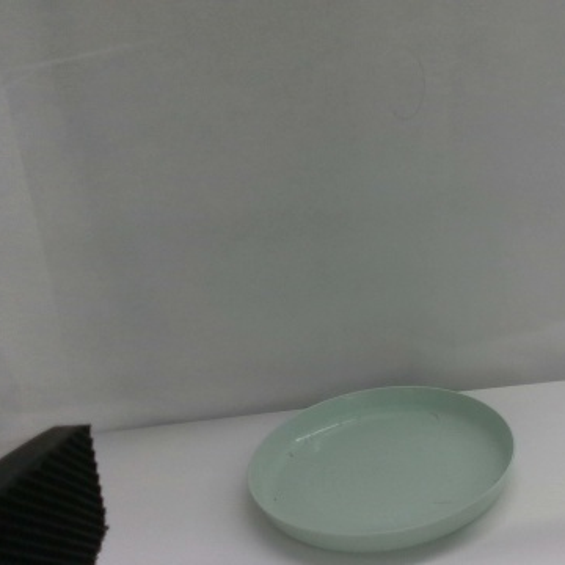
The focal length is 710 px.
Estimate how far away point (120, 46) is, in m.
0.531
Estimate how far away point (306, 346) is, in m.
0.615
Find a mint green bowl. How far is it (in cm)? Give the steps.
Pixel: (380, 470)
Edges: (249, 488), (512, 450)
Size in pixels = √((512 − 249)² + (488 − 450)²) = 266 px
Physical size ≈ 18.2 cm
Depth = focal length × physical size ÷ size in pixels = 710 × 18.2 ÷ 266 = 48.6 cm
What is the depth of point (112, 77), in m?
0.537
